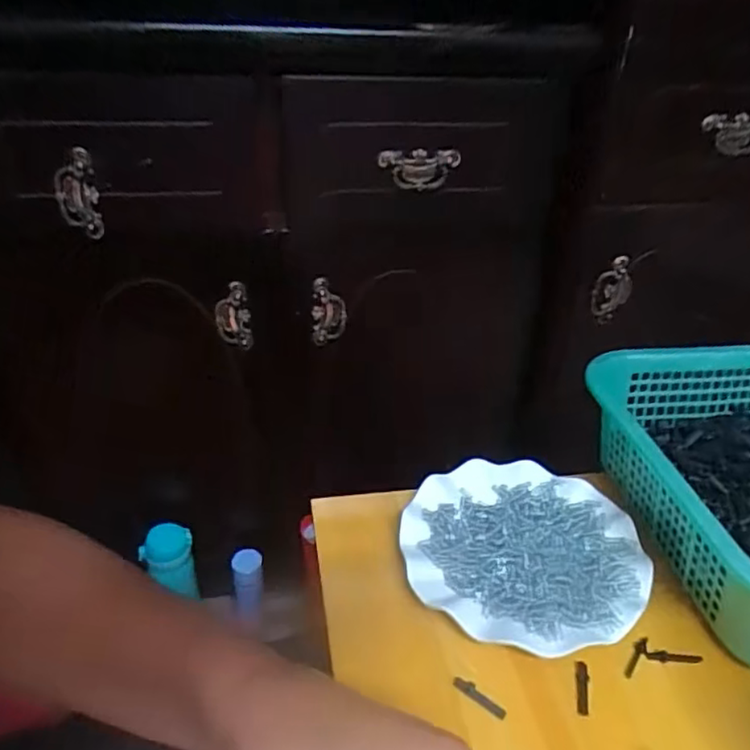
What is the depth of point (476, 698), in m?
0.40
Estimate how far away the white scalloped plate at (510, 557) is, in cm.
49.6
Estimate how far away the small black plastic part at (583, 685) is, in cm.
41.3
